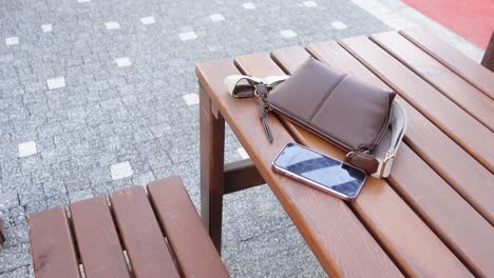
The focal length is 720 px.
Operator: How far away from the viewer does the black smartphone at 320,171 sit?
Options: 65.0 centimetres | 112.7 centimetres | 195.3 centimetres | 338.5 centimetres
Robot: 112.7 centimetres
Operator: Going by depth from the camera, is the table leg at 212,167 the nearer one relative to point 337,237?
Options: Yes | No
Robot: No
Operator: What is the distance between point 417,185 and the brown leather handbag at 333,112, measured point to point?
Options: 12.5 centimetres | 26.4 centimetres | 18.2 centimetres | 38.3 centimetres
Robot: 18.2 centimetres
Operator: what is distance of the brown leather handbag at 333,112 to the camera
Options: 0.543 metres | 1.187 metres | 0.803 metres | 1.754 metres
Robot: 1.187 metres
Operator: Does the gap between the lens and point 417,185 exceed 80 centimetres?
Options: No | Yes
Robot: Yes
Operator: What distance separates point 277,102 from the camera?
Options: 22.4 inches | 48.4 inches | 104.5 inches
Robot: 48.4 inches
